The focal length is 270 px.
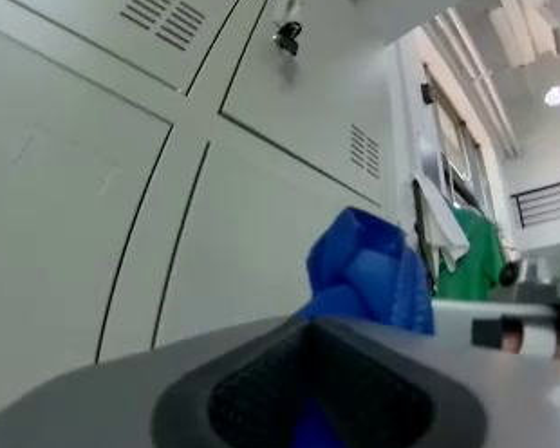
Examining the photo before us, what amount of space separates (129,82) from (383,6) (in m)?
1.480

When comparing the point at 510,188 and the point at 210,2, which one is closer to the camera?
the point at 210,2

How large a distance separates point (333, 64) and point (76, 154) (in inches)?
13.68

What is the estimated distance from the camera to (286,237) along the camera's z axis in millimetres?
247

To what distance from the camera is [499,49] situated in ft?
10.136

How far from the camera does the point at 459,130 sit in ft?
13.361

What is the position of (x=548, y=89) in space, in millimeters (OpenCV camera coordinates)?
(5047, -2349, 3339)

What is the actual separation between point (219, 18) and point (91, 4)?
128 mm

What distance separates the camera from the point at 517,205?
4.460 meters

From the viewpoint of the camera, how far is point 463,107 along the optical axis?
381.7cm

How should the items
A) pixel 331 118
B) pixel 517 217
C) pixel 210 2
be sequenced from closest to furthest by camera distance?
pixel 210 2 → pixel 331 118 → pixel 517 217

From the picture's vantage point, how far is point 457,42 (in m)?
2.993

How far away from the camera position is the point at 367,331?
0.096 metres

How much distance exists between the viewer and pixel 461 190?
2942 mm

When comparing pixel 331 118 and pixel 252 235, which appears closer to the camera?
pixel 252 235

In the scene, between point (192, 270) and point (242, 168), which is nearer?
point (192, 270)

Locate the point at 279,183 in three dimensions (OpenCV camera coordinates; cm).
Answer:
(-0.1, -3.8, 25.2)

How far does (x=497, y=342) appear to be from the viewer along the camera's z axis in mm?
97

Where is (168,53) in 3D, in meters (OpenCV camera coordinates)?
(-0.098, -0.143, 0.197)

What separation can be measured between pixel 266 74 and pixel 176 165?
14.8 centimetres

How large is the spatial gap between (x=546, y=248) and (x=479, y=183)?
199.1 centimetres

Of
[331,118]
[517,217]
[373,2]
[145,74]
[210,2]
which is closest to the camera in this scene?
[145,74]

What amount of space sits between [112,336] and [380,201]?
1.086ft
